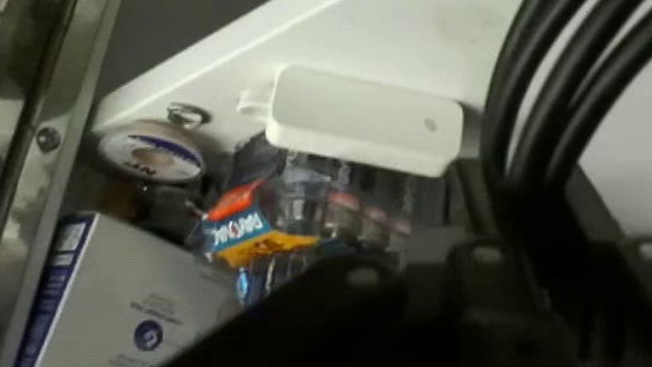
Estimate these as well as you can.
Input: What's the depth to the surface at (265, 102)? Roughly is fine.
Output: 12 inches
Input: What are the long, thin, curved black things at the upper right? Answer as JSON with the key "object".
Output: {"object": "cables"}
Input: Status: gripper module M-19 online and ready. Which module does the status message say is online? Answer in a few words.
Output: Module M-19
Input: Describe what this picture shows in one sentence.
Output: A blurry, tilted view of a cluttered white surface with a rounded white plastic object, a small spool, a pale box, packaged items with a colourful label, and black cables and gripper parts in front.
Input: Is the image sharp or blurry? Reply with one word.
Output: Blurry
